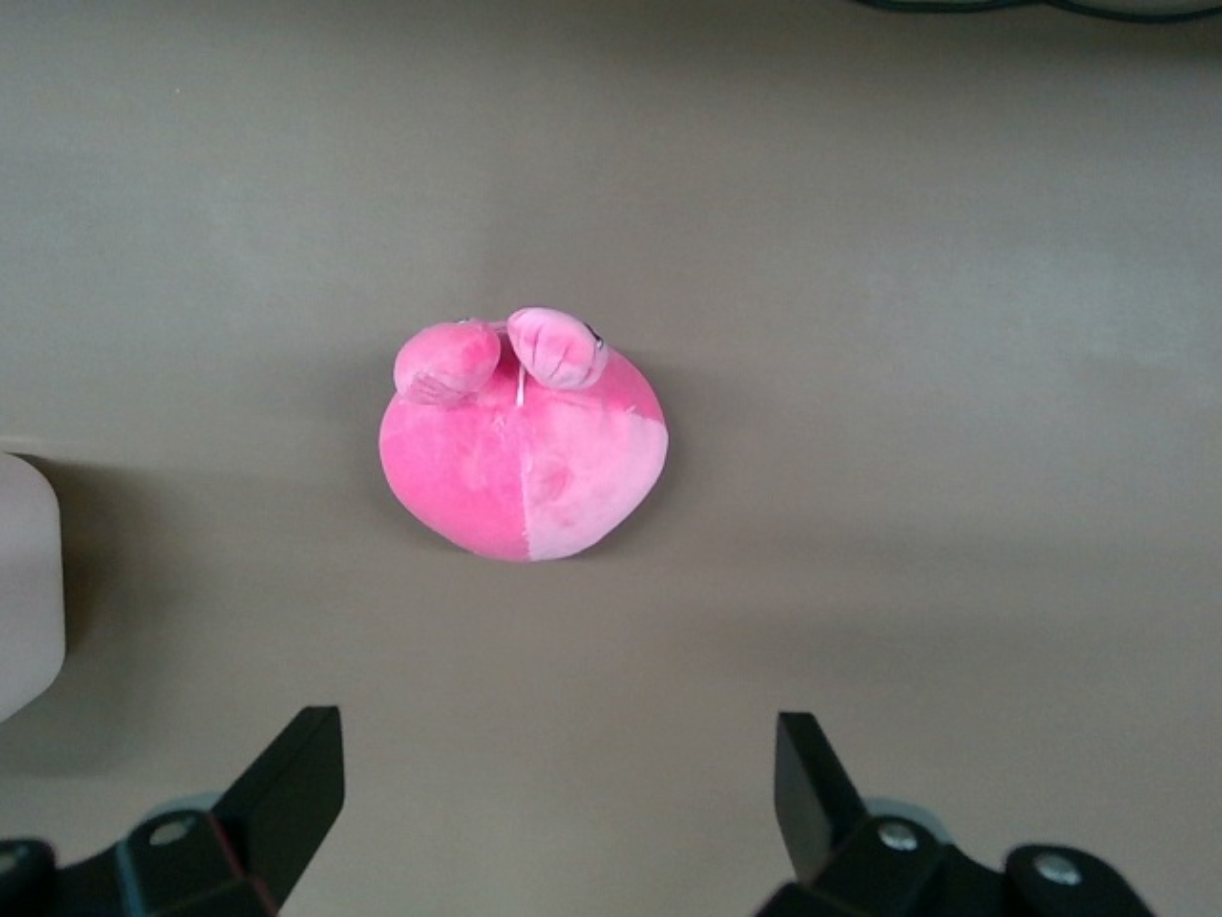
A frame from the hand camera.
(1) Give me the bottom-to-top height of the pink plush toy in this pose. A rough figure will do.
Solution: 18 cm
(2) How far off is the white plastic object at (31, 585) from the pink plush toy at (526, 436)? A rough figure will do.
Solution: 38 cm
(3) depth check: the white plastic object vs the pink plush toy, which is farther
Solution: the white plastic object
